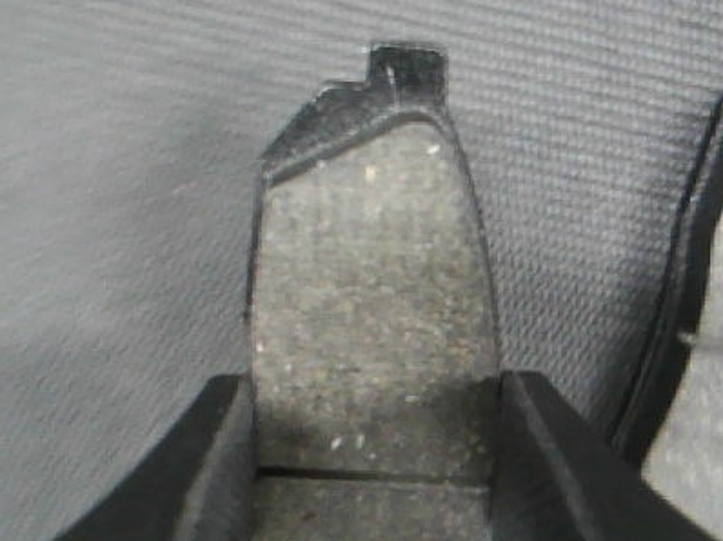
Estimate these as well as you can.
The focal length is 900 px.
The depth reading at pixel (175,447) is 10.1 cm.
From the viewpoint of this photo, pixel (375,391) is 12.2 cm away.
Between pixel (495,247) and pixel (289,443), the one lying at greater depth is pixel (495,247).
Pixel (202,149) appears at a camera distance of 15.9 cm.
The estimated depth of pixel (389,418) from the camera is 12.2 cm.
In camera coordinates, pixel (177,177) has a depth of 16.0 cm.
